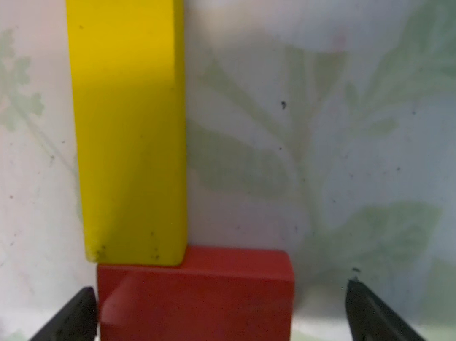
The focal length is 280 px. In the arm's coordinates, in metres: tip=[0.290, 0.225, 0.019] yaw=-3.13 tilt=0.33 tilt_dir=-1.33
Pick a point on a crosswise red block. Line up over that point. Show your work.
Crosswise red block: pixel (195, 310)
Spot straight below the gripper: (214, 293)
Gap right in the image ≈ -0.005 m
Gap up in the image ≈ 0.001 m
Image right, in the arm's axes = (cos(yaw), sin(yaw)) = (cos(-3.13), sin(-3.13)) = (-1.000, -0.012)
Image up, in the arm's axes = (-sin(yaw), cos(yaw)) = (0.012, -1.000)
Move = gap right × image right + gap up × image up = -0.005 × (-1.000, -0.012) + 0.001 × (0.012, -1.000) = (0.005, -0.001) m
New position = tip + move = (0.290, 0.225) + (0.005, -0.001) = (0.295, 0.224) m
Length of the move = √(0.005² + (-0.001)²) = 0.005 m
Lined up to begin with (within 0.02 m)? 0.005 < 0.02, so yes
